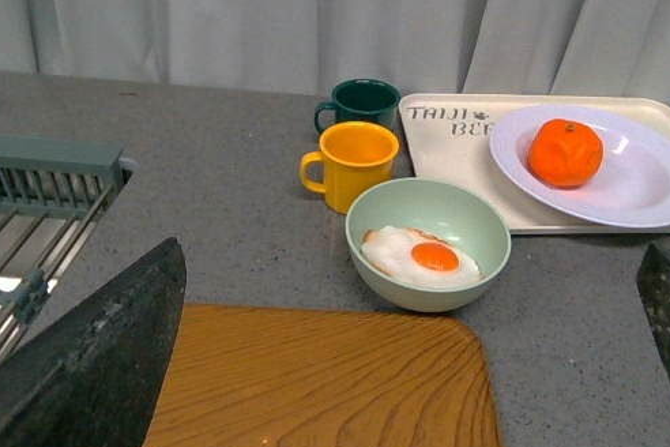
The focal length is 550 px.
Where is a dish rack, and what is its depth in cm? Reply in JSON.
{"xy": [18, 202], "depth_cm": 63.2}
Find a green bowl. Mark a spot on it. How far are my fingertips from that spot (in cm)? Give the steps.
Where the fingertips would meet: pixel (412, 258), depth: about 10.2 cm
Green bowl: pixel (447, 211), depth: about 50.4 cm
Ahead = object depth - fingertip depth = 50.4 - 10.2 = 40.2 cm
Right of the fingertips: about 7.3 cm
Down from the fingertips: about 3.0 cm
Distance = sqrt(ahead^2 + right^2 + down^2) = sqrt(40.2^2 + 7.3^2 + 3.0^2) = 41.0 cm
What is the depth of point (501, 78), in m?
0.737
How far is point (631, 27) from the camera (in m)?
0.691
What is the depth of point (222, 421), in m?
0.350
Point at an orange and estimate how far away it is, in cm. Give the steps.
Pixel: (565, 157)
Edge pixels: (534, 138), (597, 169)
Apparent span = sqrt((597 - 534)^2 + (169 - 138)^2) = 70 px
Physical span: about 7.3 cm
Depth = focal length * physical span / apparent span = 550 * 7.3 / 70 = 57.4 cm
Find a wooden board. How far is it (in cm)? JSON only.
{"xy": [283, 393], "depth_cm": 36.8}
